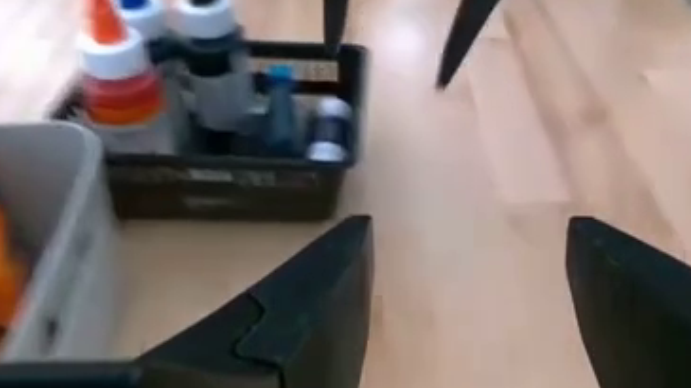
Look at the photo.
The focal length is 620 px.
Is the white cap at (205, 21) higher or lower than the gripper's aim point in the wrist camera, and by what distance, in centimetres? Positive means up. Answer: 0.7
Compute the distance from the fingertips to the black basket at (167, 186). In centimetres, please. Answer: 23.0
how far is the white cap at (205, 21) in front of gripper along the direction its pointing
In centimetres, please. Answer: 21.5
